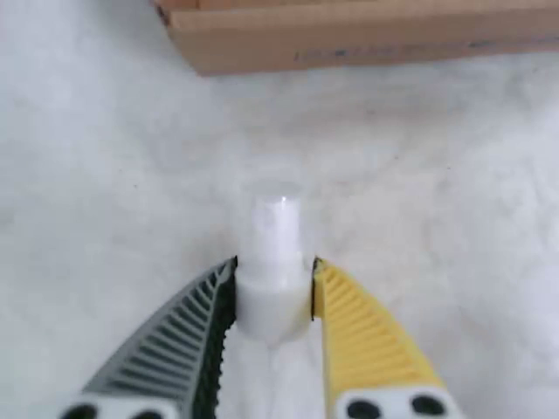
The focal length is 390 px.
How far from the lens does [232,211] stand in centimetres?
15.7

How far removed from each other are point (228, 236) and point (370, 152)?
66 mm

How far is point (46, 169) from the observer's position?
0.496ft

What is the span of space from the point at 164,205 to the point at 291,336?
0.239 feet

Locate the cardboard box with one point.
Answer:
(349, 39)

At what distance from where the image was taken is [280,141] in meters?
0.15

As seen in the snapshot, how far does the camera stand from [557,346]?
0.567ft

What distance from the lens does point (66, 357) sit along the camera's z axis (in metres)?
0.16

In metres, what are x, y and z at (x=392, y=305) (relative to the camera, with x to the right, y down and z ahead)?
(0.047, 0.040, 0.165)

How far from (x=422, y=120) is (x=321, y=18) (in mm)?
70

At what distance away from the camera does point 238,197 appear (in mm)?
156

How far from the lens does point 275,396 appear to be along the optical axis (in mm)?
166

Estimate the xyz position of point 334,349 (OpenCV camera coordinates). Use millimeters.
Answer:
(13, 33, 95)

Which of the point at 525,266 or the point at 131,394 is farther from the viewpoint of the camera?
the point at 525,266

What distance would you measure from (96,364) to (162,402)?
0.338ft

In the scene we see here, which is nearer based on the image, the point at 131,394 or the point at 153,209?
the point at 131,394

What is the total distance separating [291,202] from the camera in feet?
0.36
